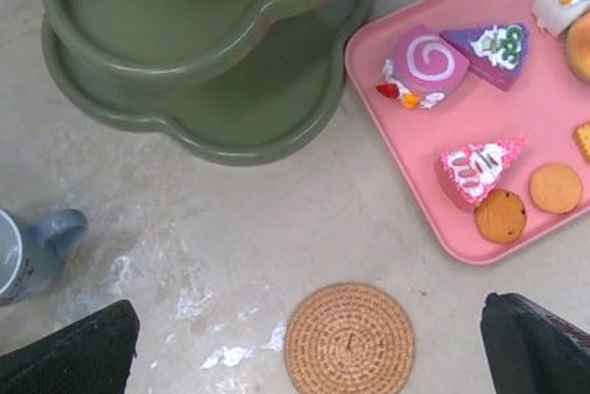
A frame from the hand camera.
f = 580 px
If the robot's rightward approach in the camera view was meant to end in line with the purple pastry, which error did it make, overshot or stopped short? stopped short
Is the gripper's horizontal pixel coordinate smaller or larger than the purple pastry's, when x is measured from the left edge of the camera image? smaller
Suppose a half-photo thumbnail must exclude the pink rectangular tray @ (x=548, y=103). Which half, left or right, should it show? left
